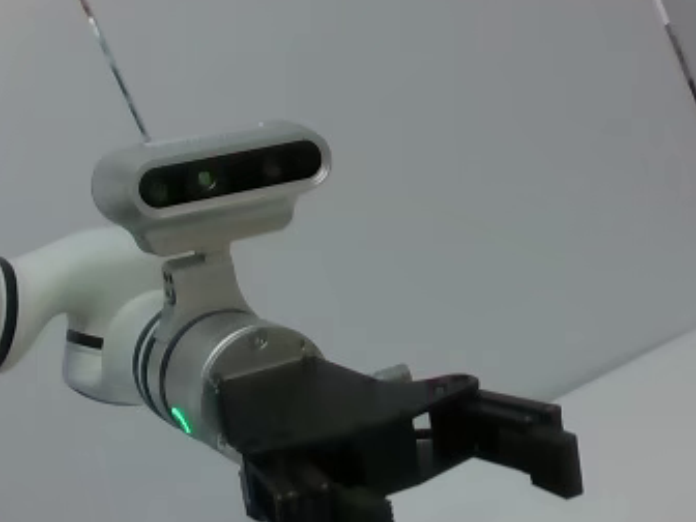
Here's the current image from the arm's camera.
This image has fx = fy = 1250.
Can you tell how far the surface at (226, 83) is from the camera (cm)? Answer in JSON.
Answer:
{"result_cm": 90.0}
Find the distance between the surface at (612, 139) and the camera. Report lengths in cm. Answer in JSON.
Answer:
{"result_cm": 97.1}
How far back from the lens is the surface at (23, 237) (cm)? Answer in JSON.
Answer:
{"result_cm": 86.2}
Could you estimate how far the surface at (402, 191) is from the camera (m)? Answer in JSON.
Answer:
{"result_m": 0.935}
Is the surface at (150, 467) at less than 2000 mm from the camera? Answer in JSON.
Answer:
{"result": true}
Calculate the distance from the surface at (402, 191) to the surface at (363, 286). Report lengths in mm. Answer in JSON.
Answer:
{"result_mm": 77}
